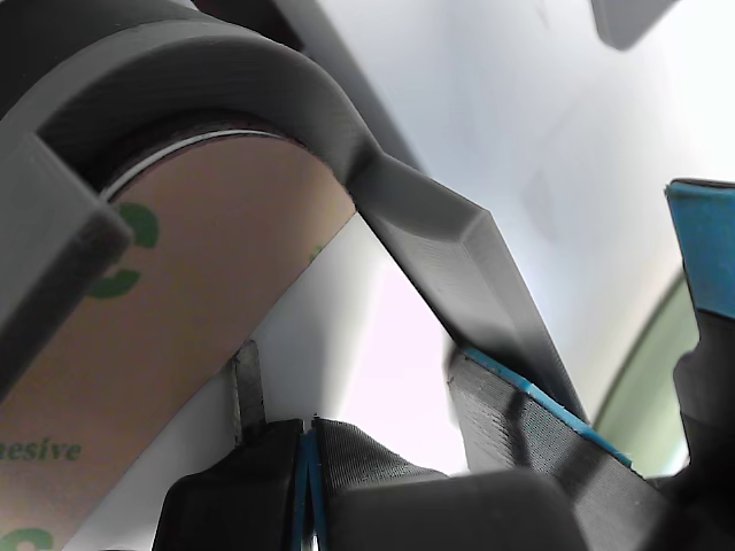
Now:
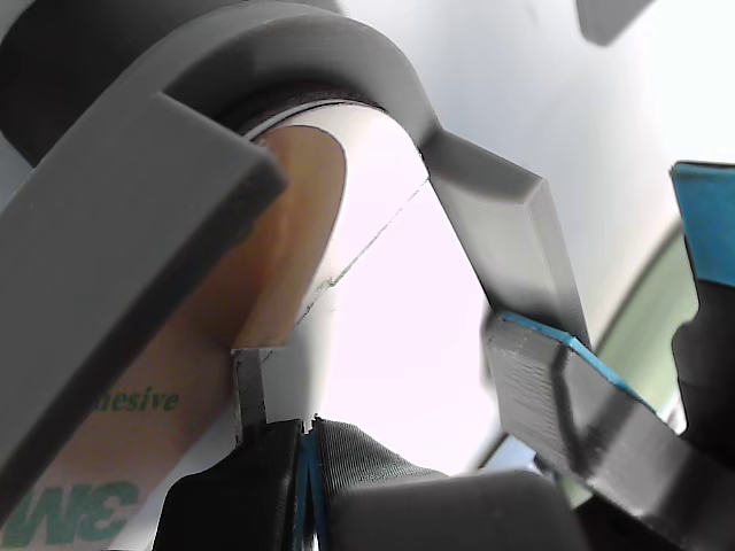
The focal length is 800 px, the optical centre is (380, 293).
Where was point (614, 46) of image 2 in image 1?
[636, 50]
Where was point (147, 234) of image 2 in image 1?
out of view
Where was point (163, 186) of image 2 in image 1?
[11, 241]
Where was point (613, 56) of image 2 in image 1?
[635, 61]
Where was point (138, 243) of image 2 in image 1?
out of view
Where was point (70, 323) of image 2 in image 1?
out of view
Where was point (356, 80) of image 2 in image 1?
[266, 105]
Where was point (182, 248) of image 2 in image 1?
[16, 311]
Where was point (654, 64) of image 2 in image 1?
[679, 69]
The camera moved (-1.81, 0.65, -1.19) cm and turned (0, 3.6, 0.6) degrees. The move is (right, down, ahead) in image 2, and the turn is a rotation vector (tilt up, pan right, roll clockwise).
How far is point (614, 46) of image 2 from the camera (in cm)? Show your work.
Match in image 1: (636, 50)
Lens distortion: too large to triangulate
Depth ≈ 36.9 cm
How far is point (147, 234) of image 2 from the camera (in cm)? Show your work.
Match in image 1: out of view, so can't triangulate
Depth ≈ 7.7 cm
